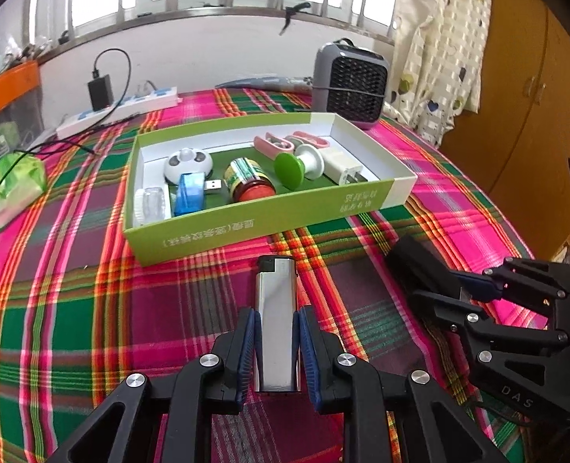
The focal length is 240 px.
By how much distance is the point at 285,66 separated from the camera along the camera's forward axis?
587 mm

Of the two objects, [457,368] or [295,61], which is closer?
[457,368]

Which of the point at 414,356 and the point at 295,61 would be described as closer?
the point at 414,356

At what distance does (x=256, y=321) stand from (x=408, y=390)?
7.8cm

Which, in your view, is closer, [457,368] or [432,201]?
[457,368]

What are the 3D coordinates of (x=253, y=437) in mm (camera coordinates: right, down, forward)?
(-14, 97, 84)

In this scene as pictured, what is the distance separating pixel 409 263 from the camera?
140 mm

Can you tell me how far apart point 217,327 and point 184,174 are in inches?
5.11

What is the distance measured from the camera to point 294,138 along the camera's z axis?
0.832 feet

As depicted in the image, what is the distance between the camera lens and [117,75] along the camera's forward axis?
412 mm

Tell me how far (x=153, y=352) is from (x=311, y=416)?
0.090 meters

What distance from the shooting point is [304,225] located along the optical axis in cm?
18.2

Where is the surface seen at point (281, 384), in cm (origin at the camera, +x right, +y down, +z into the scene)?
(-0.1, 7.0, 9.7)

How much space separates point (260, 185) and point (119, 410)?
147 millimetres

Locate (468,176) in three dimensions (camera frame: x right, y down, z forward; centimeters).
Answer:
(78.5, -25.4, 81.1)

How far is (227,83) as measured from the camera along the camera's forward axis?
46.4 cm

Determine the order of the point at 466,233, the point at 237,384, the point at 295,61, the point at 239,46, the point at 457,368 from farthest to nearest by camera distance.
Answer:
the point at 295,61 → the point at 239,46 → the point at 466,233 → the point at 457,368 → the point at 237,384

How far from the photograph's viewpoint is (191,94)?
432 millimetres

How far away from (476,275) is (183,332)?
18.6 centimetres

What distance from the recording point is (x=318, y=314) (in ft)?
0.448

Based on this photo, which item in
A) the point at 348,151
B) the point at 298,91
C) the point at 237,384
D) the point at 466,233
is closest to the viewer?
the point at 237,384

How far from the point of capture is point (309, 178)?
0.225 metres

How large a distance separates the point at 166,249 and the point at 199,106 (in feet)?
1.104
